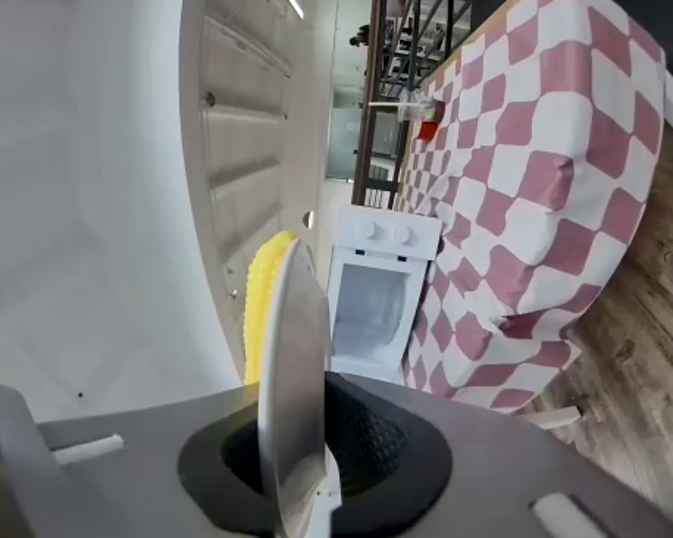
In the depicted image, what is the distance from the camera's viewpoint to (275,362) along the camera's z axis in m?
0.074

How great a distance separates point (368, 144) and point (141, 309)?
9.431 feet

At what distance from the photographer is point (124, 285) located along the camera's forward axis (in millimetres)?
1881

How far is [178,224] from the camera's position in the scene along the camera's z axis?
1460 mm

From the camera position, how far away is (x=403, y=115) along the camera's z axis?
56.9 centimetres

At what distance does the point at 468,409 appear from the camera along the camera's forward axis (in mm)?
64

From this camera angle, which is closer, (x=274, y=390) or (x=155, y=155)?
(x=274, y=390)

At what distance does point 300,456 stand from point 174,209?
1857 millimetres

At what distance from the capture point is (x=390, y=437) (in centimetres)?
6.6

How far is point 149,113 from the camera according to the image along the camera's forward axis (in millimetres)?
1020

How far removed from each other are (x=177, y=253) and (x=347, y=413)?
204.1cm

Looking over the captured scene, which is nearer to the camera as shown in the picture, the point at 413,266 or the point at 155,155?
the point at 413,266

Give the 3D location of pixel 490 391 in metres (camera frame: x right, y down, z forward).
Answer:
(0.295, 0.235, 0.352)

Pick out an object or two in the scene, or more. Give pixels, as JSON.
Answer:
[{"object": "plate", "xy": [291, 379]}, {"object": "corn", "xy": [269, 297]}]

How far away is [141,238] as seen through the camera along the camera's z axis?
156.5 cm

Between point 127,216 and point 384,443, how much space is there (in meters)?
2.364

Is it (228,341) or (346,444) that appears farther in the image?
(228,341)

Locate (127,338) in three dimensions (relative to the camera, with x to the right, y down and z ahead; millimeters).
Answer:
(-2524, 879, 2004)
